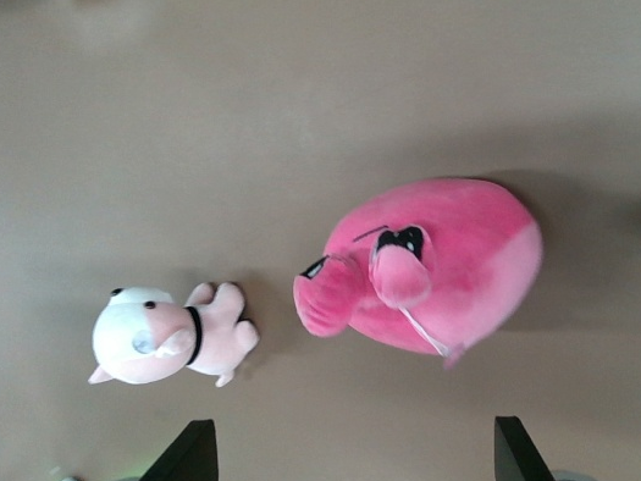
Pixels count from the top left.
Is the pink toy at (431,264) less than 70 mm away from the gripper tips or not? No.
